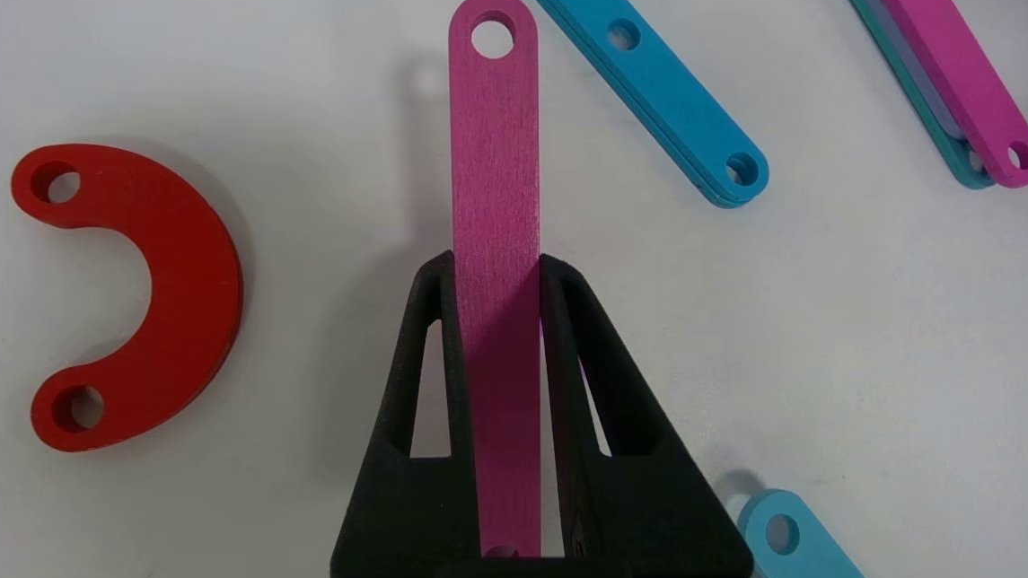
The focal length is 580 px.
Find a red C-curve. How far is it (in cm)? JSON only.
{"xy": [174, 285], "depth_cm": 13.3}
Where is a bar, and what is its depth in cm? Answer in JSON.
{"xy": [496, 159], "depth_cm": 11.3}
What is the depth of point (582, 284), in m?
0.111
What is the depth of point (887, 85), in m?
0.188
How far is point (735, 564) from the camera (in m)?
0.065
